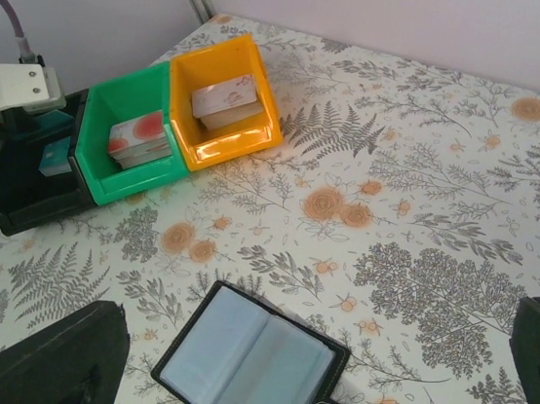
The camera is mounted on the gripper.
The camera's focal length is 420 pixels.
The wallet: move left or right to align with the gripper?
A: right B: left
A

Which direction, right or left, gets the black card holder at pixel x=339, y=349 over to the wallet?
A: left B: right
A

